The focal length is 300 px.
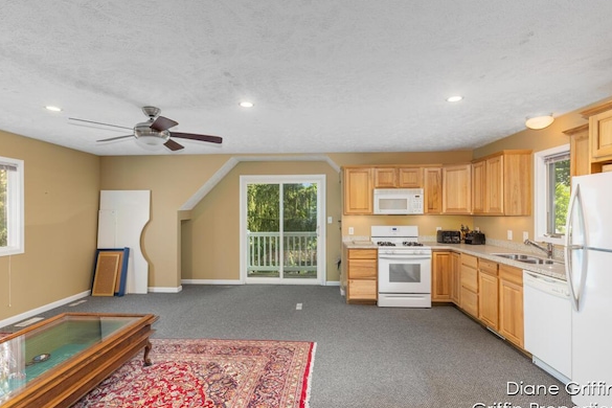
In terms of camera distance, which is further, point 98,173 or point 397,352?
point 98,173

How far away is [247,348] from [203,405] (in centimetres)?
93

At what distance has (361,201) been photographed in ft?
16.8

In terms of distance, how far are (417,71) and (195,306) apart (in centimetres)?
425

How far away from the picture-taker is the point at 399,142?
4.66 meters

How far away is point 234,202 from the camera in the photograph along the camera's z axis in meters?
5.98

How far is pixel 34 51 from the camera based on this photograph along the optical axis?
1.92 meters

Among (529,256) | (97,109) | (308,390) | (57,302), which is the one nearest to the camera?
(308,390)

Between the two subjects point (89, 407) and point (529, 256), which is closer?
point (89, 407)

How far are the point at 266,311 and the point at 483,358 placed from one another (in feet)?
8.77

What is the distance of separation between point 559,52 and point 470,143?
289 centimetres

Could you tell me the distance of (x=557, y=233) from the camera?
3.56 metres

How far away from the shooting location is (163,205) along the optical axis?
5.47 meters

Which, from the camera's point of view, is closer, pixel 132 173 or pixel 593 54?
pixel 593 54

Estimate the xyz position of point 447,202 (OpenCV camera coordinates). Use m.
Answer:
(2.28, -0.02, 5.01)

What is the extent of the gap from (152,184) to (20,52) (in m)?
3.72

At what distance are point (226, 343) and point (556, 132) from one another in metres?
4.35

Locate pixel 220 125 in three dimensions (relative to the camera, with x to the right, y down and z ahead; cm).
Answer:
(-103, -94, 360)

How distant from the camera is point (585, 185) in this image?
2221 millimetres

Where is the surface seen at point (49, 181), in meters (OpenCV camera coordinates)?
(-3.80, -0.33, 4.39)

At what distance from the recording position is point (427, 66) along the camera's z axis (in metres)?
2.21

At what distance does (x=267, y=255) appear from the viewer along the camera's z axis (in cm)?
605

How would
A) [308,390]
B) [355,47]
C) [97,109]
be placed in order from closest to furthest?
[355,47] → [308,390] → [97,109]
